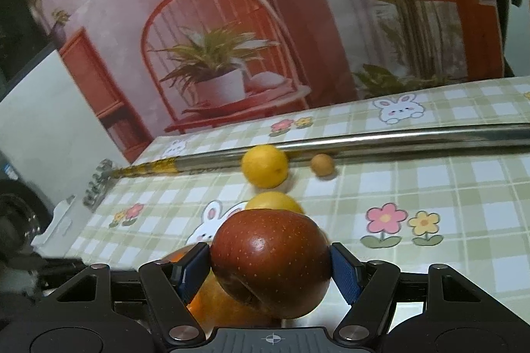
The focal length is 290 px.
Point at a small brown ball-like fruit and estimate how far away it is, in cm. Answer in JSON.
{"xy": [322, 165], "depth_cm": 33.3}
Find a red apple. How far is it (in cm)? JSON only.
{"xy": [270, 264], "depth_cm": 11.0}
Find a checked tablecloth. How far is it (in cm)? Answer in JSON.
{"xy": [476, 220], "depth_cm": 21.2}
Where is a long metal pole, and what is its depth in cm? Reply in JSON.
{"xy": [438, 137], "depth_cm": 27.8}
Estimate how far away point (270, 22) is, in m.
0.573
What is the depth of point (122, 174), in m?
0.602
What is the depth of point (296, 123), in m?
0.475
